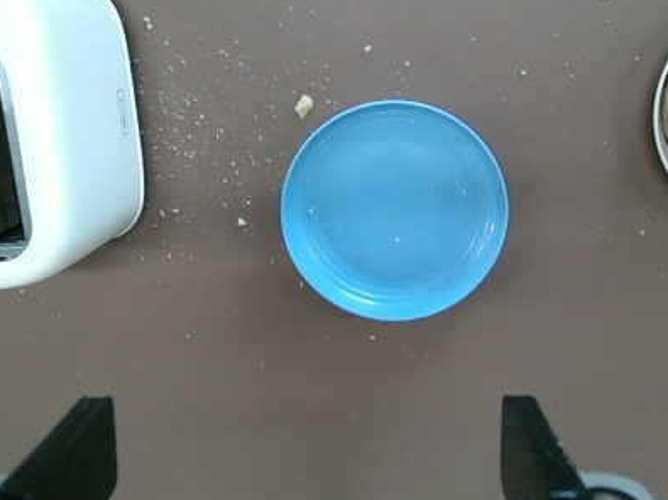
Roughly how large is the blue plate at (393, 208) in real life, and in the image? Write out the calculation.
Physical size ≈ 19.8 cm
Edge pixels: (292, 261), (494, 161)
Size in pixels = sqrt((494 - 292)^2 + (261 - 161)^2) = 225 px
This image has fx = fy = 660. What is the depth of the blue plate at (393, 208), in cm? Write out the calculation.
Depth = focal length * physical size / size in pixels = 660 * 19.8 / 225 = 58.1 cm
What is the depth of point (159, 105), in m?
0.59
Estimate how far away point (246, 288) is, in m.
0.61
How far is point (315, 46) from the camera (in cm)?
57.5
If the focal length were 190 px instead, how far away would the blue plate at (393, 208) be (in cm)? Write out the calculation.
Depth = focal length * physical size / size in pixels = 190 * 19.8 / 225 = 16.7 cm
